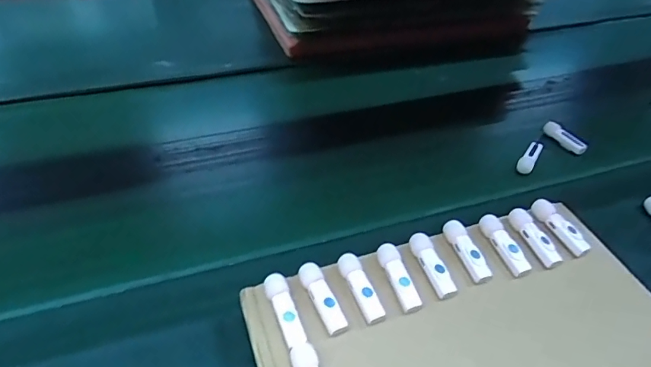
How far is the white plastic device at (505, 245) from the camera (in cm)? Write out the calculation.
Edges: (483, 215), (525, 273)
Actual span ≈ 6.7 cm
Span in the image = √((525 - 483)² + (273 - 215)²) = 72 px
Focal length ≈ 460 px
Depth = focal length · actual span / span in the image = 460 · 6.7 / 72 = 42.8 cm
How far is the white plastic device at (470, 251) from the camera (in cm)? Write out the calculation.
Edges: (448, 221), (486, 280)
Actual span ≈ 6.5 cm
Span in the image = √((486 - 448)² + (280 - 221)²) = 70 px
Depth = focal length · actual span / span in the image = 460 · 6.5 / 70 = 42.7 cm
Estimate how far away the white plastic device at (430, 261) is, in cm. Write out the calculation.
Edges: (414, 234), (450, 296)
Actual span ≈ 6.5 cm
Span in the image = √((450 - 414)² + (296 - 234)²) = 72 px
Depth = focal length · actual span / span in the image = 460 · 6.5 / 72 = 41.5 cm
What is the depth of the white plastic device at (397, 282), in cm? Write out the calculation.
Edges: (382, 244), (415, 310)
Actual span ≈ 6.4 cm
Span in the image = √((415 - 382)² + (310 - 244)²) = 74 px
Depth = focal length · actual span / span in the image = 460 · 6.4 / 74 = 39.8 cm
